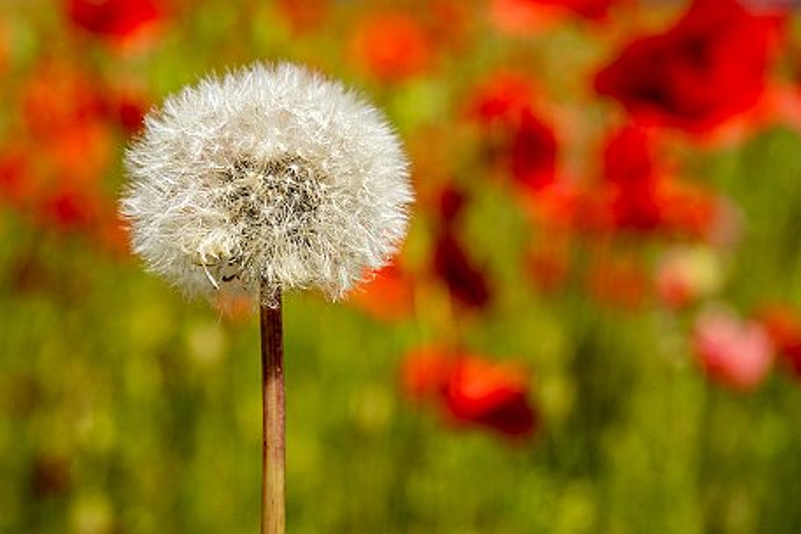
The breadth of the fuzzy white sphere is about 4 cm.
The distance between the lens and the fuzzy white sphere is 34 cm.
